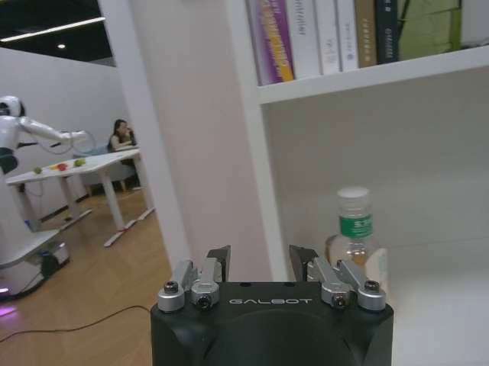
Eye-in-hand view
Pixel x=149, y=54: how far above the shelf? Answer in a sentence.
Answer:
Relative to the shelf, the height of pixel x=149, y=54 is 44.8 cm.
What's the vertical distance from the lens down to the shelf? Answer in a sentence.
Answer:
The lens's height over the shelf is 33.5 cm.
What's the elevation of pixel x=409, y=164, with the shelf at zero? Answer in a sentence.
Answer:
Relative to the shelf, the height of pixel x=409, y=164 is 17.2 cm.
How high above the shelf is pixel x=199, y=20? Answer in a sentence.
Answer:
Measured up from the shelf, pixel x=199, y=20 is at 48.5 cm.
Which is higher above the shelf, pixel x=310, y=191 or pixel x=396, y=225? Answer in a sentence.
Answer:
The one that's higher is pixel x=310, y=191.
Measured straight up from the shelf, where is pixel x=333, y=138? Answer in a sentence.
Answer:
Relative to the shelf, the height of pixel x=333, y=138 is 24.3 cm.
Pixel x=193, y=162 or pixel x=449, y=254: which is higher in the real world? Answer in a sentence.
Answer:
The one that's higher is pixel x=193, y=162.
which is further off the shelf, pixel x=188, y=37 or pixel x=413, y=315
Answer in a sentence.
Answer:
The one that's higher is pixel x=188, y=37.
